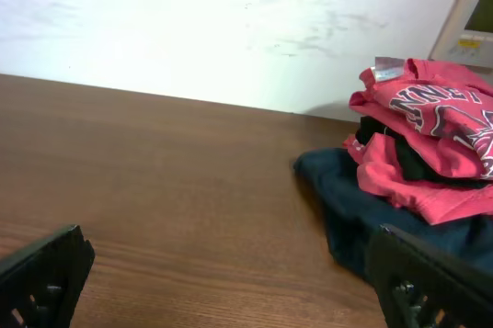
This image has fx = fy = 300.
<question>Tell me whether the navy garment at [474, 238] is left or right of the end effector.</question>
<answer>right</answer>
<question>left or right for the red garment at [445, 203]</question>
<answer>right</answer>
<question>how far till the fingertips are even with the red garment at [445, 203]
A rough figure will do.</question>
<answer>0.17 m</answer>
